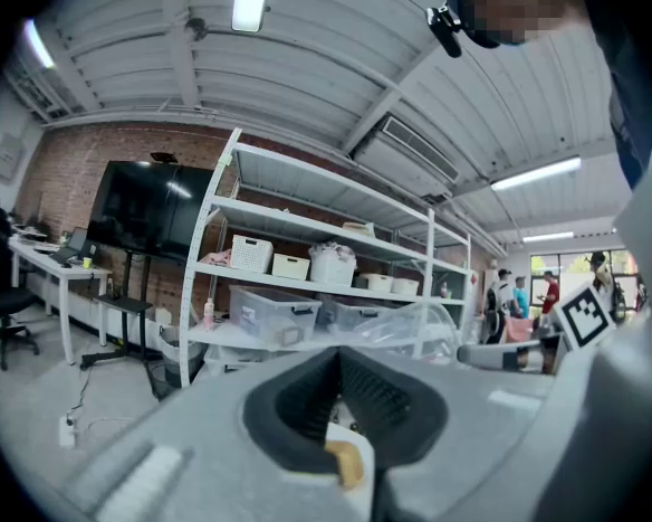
**What's the distance to the spot at pixel (314, 263) from the camera position (m)? Use a full sentence.**
The z-distance from the camera to the spot at pixel (314, 263) is 1.35 m.

**What's the distance from my viewpoint to the spot at pixel (269, 322) (m)? Use a full sentence.**
From where the picture was taken, the spot at pixel (269, 322) is about 0.90 m away.

**Estimate depth: the spot at pixel (410, 266). Measure in m. Use a full sentence.**
The camera sees the spot at pixel (410, 266) at a depth of 2.10 m.

**Work out how far the spot at pixel (478, 202) is from the camera's viewpoint. Measure in m. Use a full sentence.**
The spot at pixel (478, 202) has a depth from the camera of 2.34 m.

**Which is closest to the camera between the spot at pixel (265, 294) and the spot at pixel (358, 158)? Use a full sentence.**
When the spot at pixel (265, 294) and the spot at pixel (358, 158) are compared by distance to the camera, the closer is the spot at pixel (265, 294).

**Is the spot at pixel (381, 165) at less than 3.1 m from the camera? True or false?**
True.

**how far is the spot at pixel (381, 165) from the spot at pixel (410, 266) in real life
Measure in m. Use a full sentence.**
The direct distance between the spot at pixel (410, 266) and the spot at pixel (381, 165) works out to 1.33 m.

